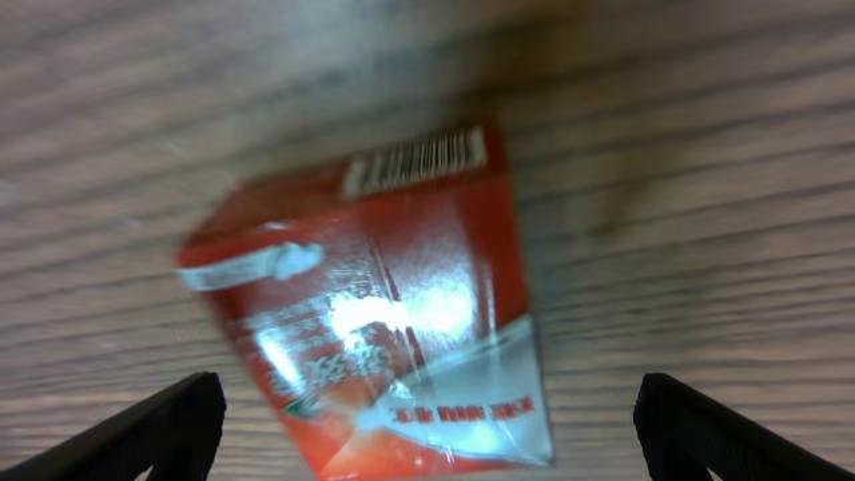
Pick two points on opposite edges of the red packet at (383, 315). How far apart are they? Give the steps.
True size ≈ 6.7 cm
Edge pixels: (231, 340), (525, 293)
Size in the image = sqrt((525 - 231)^2 + (340 - 293)^2) = 298 px
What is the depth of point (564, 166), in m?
0.107
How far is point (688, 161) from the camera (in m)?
0.104
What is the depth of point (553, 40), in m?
0.093
